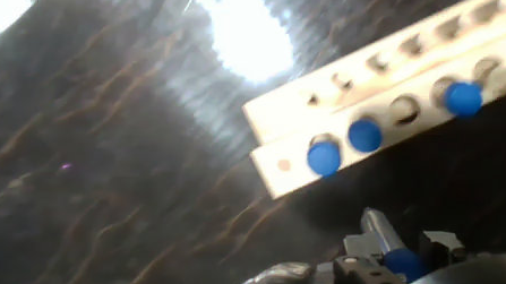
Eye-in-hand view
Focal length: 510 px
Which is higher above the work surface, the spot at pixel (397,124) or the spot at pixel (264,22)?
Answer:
Of the spot at pixel (397,124) and the spot at pixel (264,22), the spot at pixel (397,124) is higher.
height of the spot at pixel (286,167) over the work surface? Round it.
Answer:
Measured up from the work surface, the spot at pixel (286,167) is at 8 cm.
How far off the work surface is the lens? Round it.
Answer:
The lens's height over the work surface is 41 cm.
